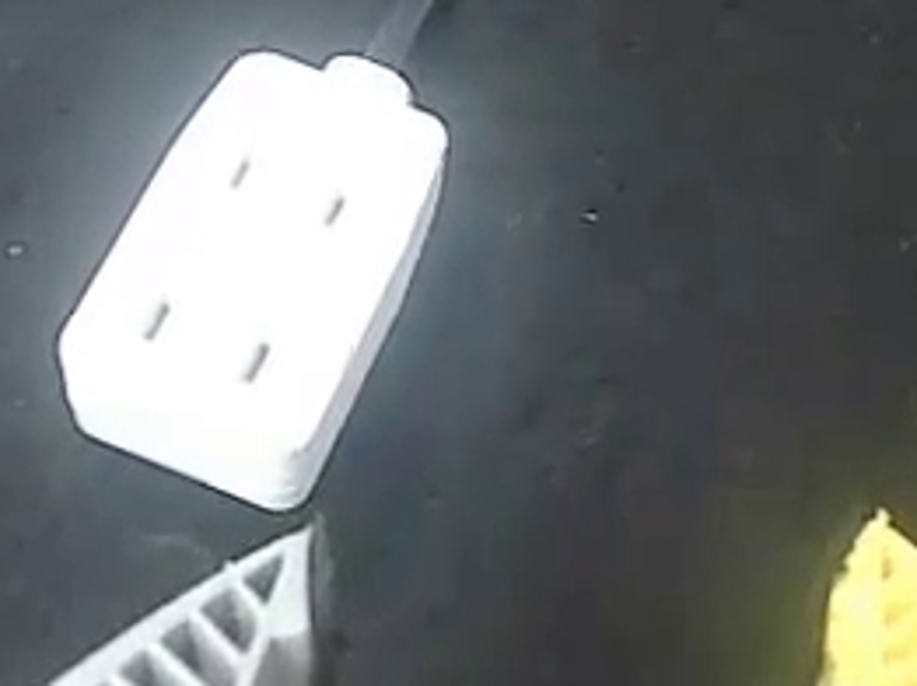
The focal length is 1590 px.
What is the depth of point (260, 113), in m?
0.19
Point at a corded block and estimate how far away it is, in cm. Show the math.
Location: (229, 327)
Edge pixels: (140, 202), (391, 327)
Apparent size = √((391 - 140)² + (327 - 202)²) = 280 px
True size ≈ 3.1 cm
Depth = focal length × true size / apparent size = 1590 × 3.1 / 280 = 17.6 cm
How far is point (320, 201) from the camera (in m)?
0.18
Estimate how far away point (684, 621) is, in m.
0.19
